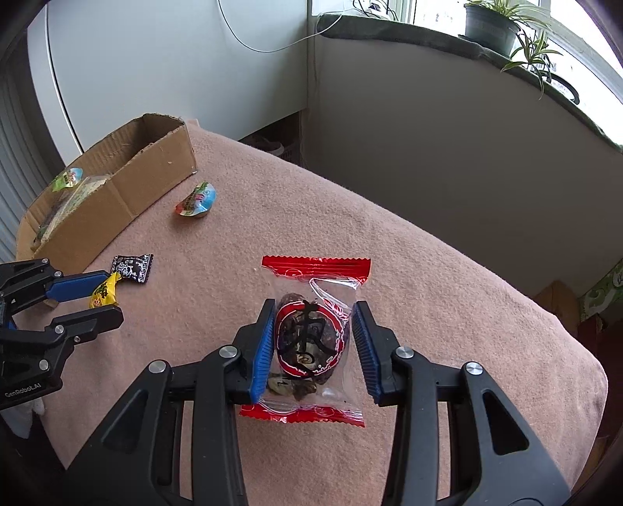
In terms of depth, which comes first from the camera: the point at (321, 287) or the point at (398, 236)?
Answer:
Pretty sure it's the point at (321, 287).
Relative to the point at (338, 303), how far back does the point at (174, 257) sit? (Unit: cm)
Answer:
The gap is 7.6 centimeters.
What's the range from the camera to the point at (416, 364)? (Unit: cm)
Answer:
Looks like 6.9 centimeters.
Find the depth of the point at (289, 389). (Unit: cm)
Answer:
Roughly 9.0 centimeters from the viewpoint.
